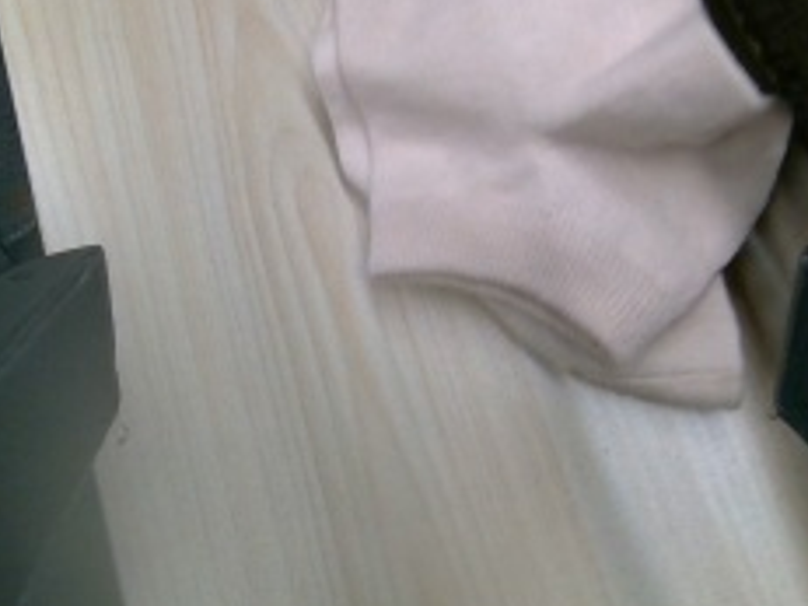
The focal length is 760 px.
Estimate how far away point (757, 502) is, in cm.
16.5
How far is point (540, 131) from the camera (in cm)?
16.4
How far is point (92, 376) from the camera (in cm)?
8.8
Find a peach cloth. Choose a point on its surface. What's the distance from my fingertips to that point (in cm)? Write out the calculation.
Where the fingertips would meet: pixel (436, 274), depth: about 11.2 cm
Peach cloth: pixel (561, 131), depth: about 16.1 cm
Forward = object depth - fingertip depth = 16.1 - 11.2 = 4.9 cm
Right of the fingertips: about 3.0 cm
Down from the fingertips: about -2.7 cm
Distance = sqrt(forward^2 + right^2 + down^2) = sqrt(4.9^2 + 3.0^2 + (-2.7)^2) = 6.3 cm
